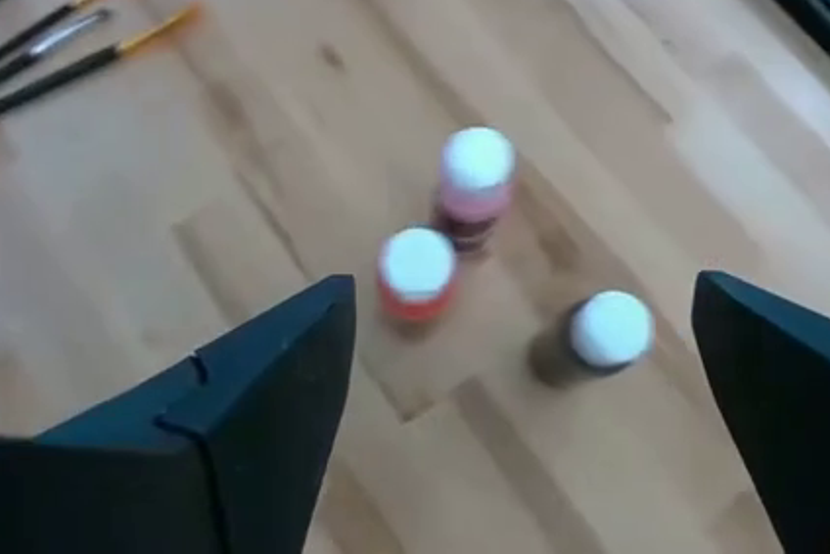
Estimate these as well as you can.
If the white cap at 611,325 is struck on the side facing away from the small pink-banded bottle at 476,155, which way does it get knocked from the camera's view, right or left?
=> left
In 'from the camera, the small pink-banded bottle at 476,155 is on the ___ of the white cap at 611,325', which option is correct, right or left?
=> left
